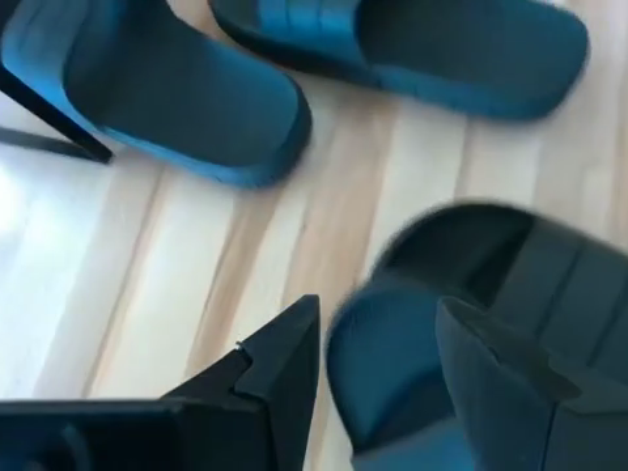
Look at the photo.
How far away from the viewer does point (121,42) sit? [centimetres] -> 29.1
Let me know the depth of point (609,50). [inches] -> 11.4
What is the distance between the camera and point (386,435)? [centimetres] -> 19.8
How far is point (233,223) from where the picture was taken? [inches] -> 11.1
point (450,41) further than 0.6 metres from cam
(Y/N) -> N
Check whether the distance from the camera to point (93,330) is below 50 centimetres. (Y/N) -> Y
